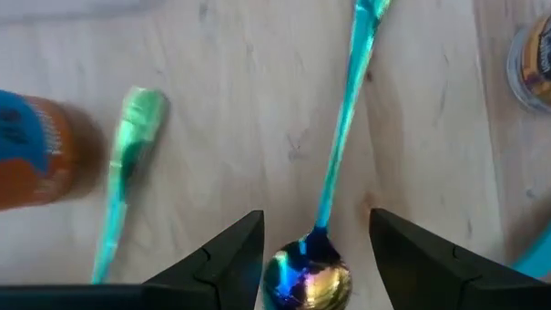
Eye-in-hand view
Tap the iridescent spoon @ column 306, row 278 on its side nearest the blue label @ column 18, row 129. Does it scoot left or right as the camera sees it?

right

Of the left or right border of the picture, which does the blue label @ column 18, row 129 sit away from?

right

